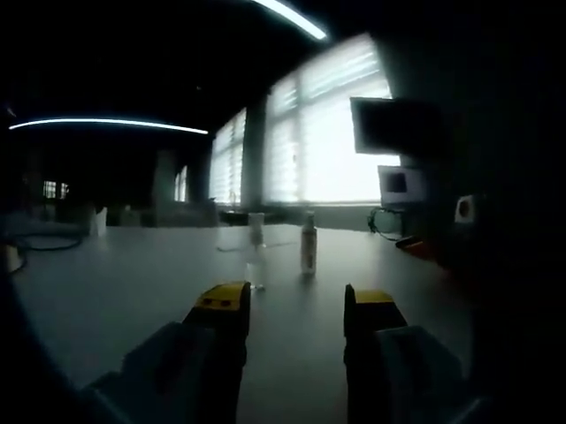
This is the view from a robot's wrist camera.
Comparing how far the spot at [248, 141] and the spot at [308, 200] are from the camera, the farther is the spot at [248, 141].
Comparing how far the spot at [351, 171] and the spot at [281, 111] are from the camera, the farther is the spot at [281, 111].
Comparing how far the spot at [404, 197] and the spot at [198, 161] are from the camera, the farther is the spot at [198, 161].
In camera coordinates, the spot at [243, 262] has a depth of 43 cm.
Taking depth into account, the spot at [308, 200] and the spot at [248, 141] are 160 cm apart.
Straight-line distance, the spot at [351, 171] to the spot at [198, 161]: 434 cm.
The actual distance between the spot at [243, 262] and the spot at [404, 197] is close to 95 cm.
